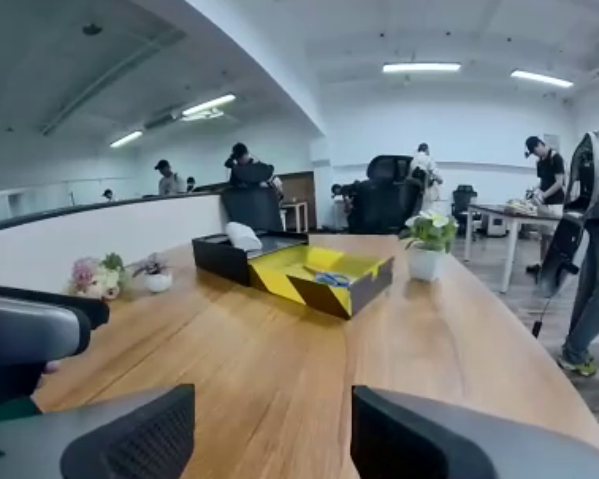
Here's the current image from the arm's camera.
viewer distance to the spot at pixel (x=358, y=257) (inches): 20.5
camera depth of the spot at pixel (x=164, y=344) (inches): 10.8
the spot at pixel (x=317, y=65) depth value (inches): 157.5
